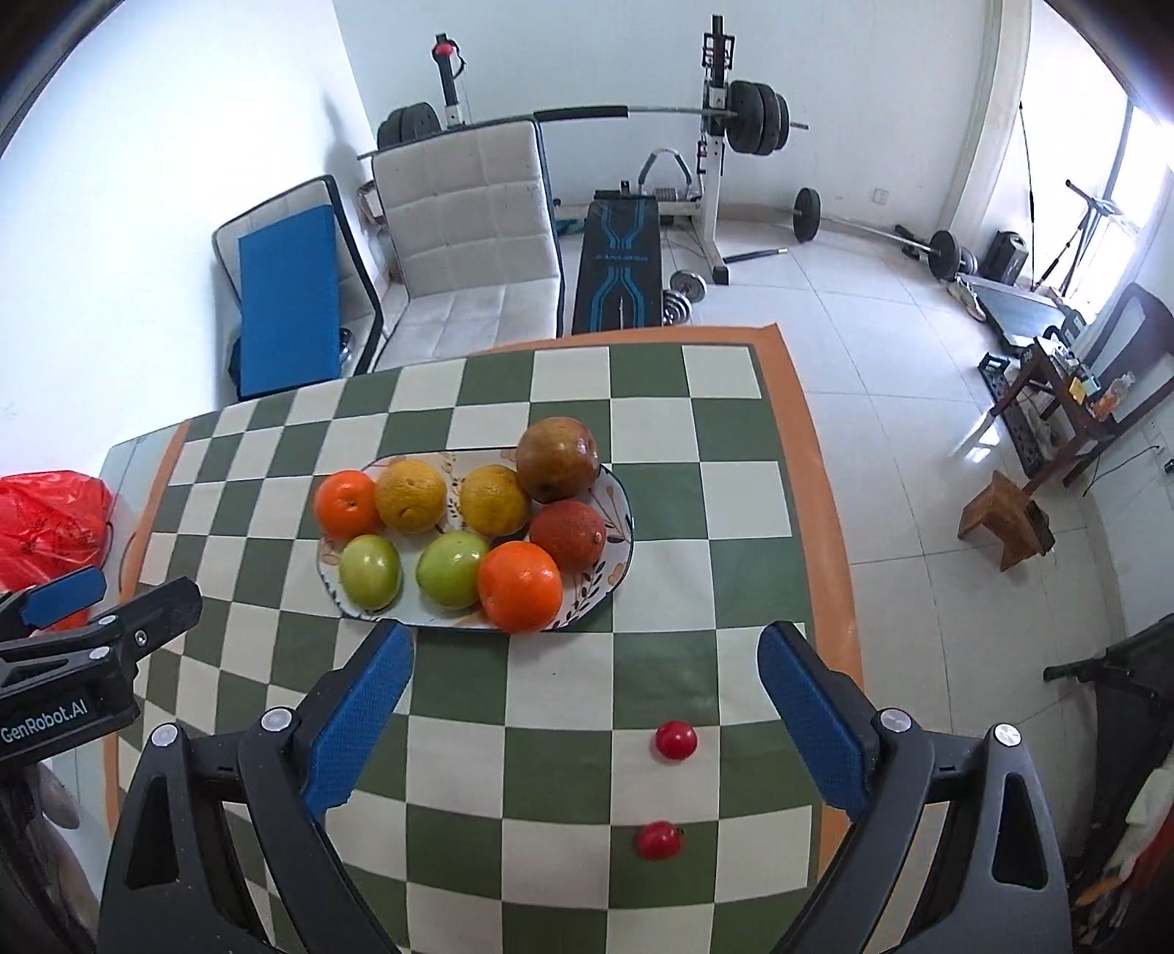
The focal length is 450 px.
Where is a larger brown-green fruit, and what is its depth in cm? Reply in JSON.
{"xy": [556, 448], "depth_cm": 32.3}
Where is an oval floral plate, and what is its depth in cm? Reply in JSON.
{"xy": [605, 494], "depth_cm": 37.0}
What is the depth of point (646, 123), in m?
1.450
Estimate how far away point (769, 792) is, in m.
0.264
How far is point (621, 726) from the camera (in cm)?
30.2
